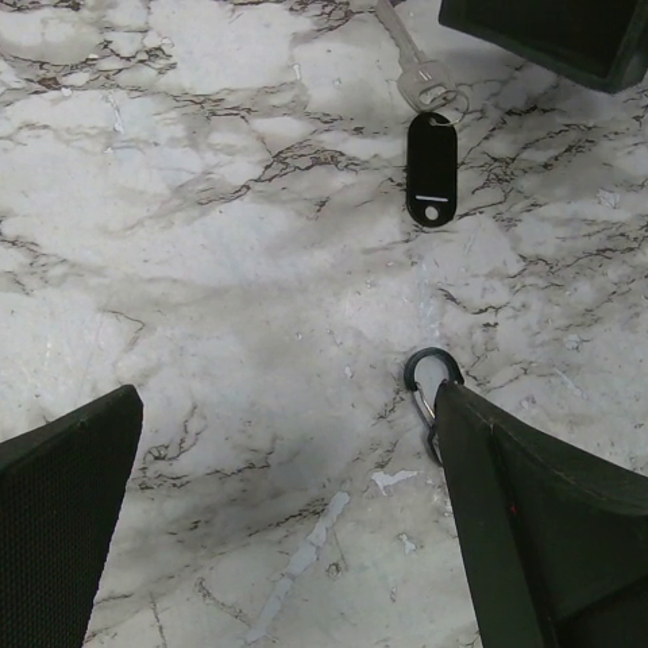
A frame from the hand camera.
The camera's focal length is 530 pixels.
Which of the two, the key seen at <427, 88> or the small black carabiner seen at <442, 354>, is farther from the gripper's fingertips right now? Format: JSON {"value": "key"}
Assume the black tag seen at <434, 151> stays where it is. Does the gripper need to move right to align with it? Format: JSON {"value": true}
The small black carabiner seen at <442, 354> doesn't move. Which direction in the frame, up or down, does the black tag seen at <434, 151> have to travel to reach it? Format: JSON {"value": "down"}
